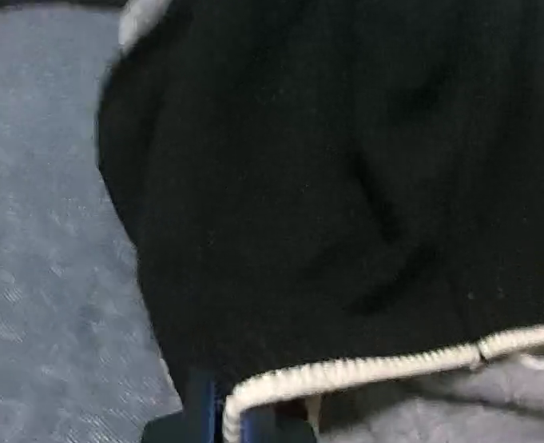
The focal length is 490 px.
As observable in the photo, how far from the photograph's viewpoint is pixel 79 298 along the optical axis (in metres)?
0.216

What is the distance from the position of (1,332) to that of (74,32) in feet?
1.142

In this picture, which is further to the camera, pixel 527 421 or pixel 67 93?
pixel 67 93

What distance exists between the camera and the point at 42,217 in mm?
252

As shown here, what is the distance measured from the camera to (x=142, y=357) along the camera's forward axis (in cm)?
19.8

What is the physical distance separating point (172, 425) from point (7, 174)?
0.238 meters

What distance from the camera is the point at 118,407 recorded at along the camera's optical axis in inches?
7.05

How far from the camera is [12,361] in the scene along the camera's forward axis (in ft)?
0.610

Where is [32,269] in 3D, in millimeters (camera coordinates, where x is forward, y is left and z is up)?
(225, 120, -23)

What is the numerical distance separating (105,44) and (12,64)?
0.295ft

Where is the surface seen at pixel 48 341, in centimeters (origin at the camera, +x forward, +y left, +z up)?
(19.7, 9.8, -5.3)

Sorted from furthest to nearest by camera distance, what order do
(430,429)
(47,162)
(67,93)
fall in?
1. (67,93)
2. (47,162)
3. (430,429)

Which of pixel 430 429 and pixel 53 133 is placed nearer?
pixel 430 429

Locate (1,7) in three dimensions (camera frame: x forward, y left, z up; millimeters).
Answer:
(481, 314, 261)

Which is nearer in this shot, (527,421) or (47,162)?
(527,421)

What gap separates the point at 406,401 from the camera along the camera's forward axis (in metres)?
0.163

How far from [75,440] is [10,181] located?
0.176 meters

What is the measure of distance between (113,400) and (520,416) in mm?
164

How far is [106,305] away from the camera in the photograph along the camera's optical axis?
0.215 meters

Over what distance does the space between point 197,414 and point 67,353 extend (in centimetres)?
11.2

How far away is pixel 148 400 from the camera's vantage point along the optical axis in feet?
0.603

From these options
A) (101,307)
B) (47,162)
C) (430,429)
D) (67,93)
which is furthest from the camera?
(67,93)

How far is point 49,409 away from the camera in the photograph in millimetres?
173
